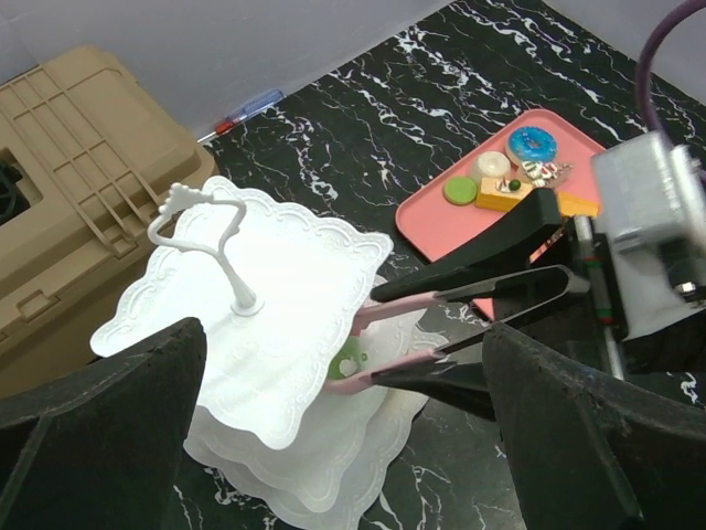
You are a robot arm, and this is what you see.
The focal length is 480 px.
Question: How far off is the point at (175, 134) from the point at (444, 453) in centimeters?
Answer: That's roughly 41.6 centimeters.

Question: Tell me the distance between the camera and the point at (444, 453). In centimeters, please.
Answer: Depth: 50.1 centimeters.

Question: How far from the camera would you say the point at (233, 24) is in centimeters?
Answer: It's about 63.3 centimeters away.

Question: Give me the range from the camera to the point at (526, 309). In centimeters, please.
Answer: I'd estimate 24.5 centimeters.

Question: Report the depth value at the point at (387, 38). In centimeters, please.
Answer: 80.1 centimeters.

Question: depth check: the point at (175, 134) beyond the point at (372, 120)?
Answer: Nope

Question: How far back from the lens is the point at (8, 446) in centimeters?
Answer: The depth is 6.3 centimeters.

